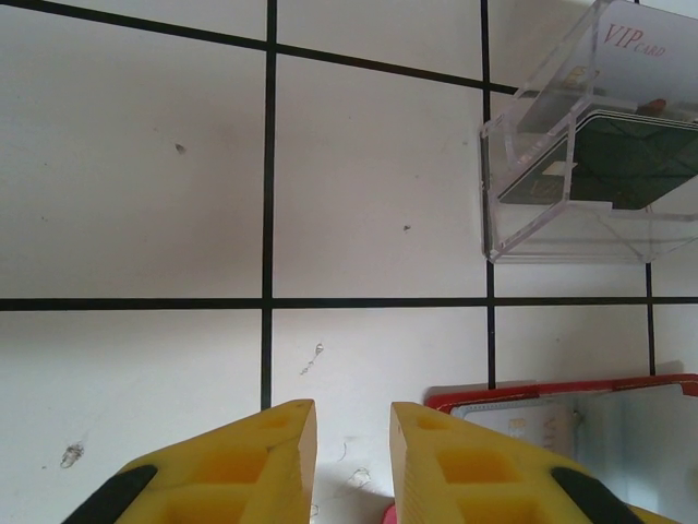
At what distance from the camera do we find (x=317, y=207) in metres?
0.171

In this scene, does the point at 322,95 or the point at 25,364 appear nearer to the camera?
the point at 25,364

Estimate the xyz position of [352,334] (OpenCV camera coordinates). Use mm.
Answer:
(2, 28, 172)

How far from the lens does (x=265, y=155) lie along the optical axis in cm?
16.5

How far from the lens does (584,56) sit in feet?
0.500

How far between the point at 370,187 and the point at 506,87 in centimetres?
8.8

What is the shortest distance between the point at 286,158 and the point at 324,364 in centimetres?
8.1

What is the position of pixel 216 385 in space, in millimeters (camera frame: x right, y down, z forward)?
(-47, 44, 155)

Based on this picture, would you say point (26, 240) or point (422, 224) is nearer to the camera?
point (26, 240)

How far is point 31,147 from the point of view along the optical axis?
141 millimetres

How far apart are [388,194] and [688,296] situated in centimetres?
18.4

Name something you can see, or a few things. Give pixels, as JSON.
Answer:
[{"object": "clear tray", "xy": [514, 218]}]

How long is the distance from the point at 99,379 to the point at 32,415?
22 mm

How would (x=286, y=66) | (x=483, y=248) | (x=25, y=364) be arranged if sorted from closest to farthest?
(x=25, y=364), (x=286, y=66), (x=483, y=248)

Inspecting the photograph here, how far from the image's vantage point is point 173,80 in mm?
156

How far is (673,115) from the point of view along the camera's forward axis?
187 mm

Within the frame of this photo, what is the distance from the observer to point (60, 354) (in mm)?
140

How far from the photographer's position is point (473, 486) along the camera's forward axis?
58 millimetres
